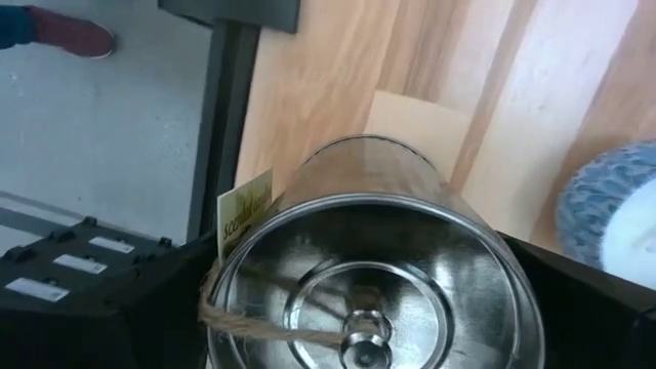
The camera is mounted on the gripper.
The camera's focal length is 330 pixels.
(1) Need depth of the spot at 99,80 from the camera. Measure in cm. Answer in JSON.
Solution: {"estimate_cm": 90.9}
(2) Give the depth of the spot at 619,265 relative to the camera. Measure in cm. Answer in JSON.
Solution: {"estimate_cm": 12.2}
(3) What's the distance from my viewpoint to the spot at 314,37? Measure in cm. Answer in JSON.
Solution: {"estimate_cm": 14.0}
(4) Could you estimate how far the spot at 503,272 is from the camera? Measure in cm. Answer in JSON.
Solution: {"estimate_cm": 7.2}
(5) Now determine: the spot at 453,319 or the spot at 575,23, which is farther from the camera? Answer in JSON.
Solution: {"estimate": "spot at 575,23"}
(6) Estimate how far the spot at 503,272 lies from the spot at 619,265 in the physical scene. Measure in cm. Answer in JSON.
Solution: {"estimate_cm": 8.7}
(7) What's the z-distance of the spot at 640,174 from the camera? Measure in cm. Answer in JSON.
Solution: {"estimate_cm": 11.2}
